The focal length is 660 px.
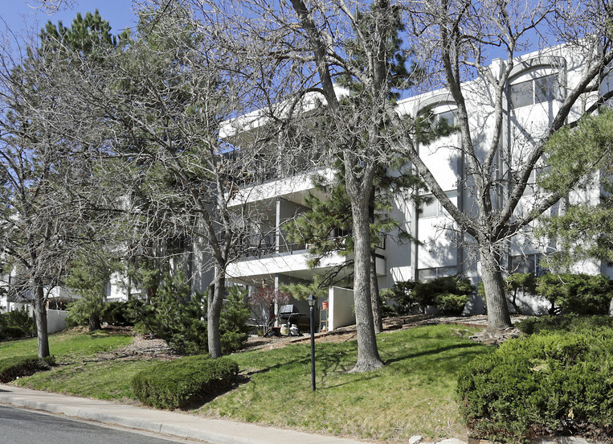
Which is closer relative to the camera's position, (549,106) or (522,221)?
(522,221)

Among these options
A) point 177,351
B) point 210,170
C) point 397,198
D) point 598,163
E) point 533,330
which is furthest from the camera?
point 397,198

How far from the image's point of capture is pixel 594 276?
61.7 feet

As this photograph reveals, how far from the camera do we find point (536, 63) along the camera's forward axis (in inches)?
791

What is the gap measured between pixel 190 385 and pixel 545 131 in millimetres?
10406

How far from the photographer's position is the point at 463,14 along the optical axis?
582 inches

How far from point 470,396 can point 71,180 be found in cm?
1259

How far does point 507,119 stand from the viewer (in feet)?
76.3

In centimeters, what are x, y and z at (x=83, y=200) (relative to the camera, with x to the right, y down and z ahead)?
(-540, -52, 1644)

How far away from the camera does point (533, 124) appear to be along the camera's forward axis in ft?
68.6

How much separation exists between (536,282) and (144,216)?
37.9 ft

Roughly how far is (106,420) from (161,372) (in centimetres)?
194

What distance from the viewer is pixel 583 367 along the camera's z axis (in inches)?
334

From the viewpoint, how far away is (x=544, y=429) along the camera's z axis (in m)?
8.51

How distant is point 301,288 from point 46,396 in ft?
27.7

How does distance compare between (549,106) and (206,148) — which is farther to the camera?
(549,106)

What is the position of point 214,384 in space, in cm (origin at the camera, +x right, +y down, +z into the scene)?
(-189, 335, 1394)

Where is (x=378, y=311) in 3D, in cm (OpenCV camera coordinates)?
(213, 266, 1969)

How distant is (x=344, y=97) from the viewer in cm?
1552

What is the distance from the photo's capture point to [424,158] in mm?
25334

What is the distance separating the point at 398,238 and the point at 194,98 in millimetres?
11232

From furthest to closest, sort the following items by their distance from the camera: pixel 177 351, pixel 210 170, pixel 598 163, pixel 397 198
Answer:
pixel 397 198 > pixel 177 351 > pixel 210 170 > pixel 598 163

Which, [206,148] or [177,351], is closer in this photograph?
[206,148]
